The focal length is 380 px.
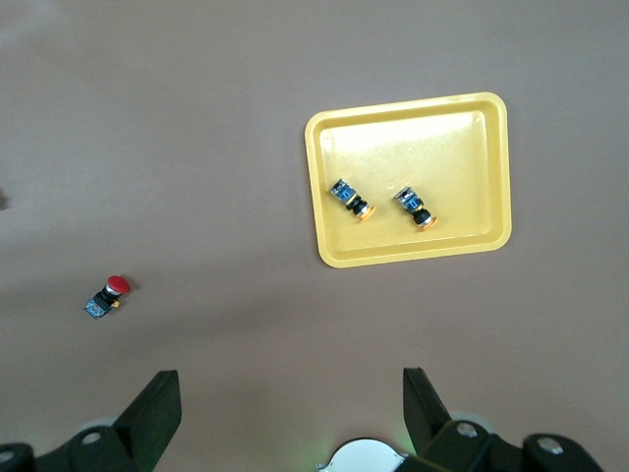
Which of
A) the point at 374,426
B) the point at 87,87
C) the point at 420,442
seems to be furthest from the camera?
the point at 374,426

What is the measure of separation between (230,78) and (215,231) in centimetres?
26.4

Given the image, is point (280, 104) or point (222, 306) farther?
point (222, 306)

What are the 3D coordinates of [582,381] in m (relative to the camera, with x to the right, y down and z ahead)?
(0.507, 0.274, 0.719)

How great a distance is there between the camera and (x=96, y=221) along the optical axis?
2.231ft

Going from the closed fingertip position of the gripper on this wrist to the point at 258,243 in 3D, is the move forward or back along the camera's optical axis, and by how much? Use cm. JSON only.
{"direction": "forward", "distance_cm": 52.1}

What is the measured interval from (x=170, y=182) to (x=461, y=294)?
561 mm

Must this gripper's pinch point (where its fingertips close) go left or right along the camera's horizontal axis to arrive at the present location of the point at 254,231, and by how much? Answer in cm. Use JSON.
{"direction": "left", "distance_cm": 10.1}

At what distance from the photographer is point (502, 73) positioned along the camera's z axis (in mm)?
633

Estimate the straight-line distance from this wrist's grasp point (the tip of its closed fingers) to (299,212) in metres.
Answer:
0.52

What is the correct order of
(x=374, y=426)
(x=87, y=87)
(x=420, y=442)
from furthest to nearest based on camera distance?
(x=374, y=426) → (x=87, y=87) → (x=420, y=442)

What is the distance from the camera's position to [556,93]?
25.09 inches

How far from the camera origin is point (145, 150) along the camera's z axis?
66.0cm

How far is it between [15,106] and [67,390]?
0.53m

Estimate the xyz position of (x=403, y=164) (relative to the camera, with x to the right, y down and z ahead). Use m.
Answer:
(0.151, -0.127, 0.662)

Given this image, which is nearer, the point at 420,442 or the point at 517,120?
the point at 420,442

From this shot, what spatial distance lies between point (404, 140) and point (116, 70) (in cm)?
50.5

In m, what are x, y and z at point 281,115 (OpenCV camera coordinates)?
(-0.060, -0.209, 0.649)

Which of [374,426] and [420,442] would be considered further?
[374,426]

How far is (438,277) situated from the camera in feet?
2.27

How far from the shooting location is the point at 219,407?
0.74 m

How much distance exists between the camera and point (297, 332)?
0.71 m

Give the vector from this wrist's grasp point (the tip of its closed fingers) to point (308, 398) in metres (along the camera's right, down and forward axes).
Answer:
(-0.006, 0.251, 0.567)

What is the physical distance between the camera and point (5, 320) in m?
0.71

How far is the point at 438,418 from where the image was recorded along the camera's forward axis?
0.11 metres

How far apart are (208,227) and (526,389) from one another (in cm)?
67.2

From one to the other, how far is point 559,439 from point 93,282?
2.515ft
